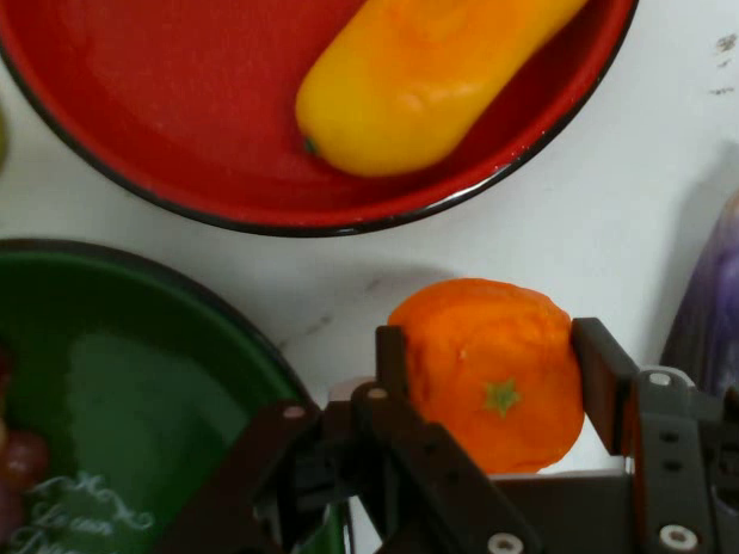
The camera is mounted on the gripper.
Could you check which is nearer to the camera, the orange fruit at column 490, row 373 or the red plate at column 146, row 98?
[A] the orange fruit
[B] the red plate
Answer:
A
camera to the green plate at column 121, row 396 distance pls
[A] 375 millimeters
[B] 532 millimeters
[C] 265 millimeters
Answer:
C
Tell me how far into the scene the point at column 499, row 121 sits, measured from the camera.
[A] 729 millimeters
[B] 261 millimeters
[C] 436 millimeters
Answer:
B
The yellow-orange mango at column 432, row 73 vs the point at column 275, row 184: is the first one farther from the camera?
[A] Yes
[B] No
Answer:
B
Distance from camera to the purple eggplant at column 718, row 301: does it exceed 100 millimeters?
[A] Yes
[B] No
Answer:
A
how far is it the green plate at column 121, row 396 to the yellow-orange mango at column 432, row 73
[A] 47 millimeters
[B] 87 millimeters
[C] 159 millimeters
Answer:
C
